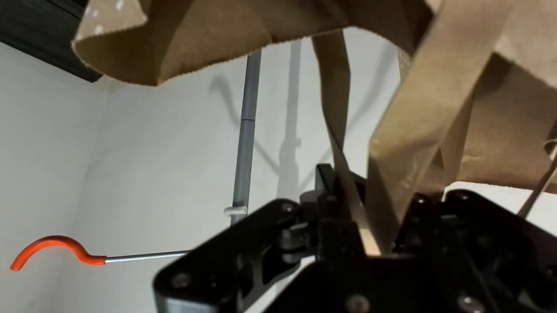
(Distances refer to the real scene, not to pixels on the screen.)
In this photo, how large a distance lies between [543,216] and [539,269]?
404 mm

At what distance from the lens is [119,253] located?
109.9 centimetres

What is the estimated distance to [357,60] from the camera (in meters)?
0.660

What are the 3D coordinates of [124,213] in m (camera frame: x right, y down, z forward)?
(-0.569, 0.206, 1.165)

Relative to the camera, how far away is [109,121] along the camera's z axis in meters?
1.546

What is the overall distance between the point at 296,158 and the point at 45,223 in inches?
50.74

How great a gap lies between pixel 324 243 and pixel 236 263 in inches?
1.05

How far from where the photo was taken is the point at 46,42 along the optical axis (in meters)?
1.276

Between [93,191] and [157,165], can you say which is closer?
[157,165]

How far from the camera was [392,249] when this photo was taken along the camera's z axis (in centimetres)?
10.6

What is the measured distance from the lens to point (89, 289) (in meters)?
1.181

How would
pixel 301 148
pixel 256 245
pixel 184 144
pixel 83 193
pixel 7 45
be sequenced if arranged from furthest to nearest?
pixel 83 193 > pixel 7 45 > pixel 184 144 > pixel 301 148 > pixel 256 245

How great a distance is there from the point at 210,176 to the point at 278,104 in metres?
0.280

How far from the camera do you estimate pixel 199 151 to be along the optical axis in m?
0.954

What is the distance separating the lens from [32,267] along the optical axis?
1.321 m

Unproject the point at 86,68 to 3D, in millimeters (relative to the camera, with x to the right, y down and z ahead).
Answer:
(-842, -388, 1391)

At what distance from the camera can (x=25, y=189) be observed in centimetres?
136.1

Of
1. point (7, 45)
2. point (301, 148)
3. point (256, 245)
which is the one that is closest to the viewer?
point (256, 245)

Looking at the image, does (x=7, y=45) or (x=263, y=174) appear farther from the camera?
(x=7, y=45)

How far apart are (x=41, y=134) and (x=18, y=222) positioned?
390 mm

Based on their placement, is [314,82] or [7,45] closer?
[314,82]

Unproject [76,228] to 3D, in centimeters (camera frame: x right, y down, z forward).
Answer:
(-90.2, 31.5, 141.4)

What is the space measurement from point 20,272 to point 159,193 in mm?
786
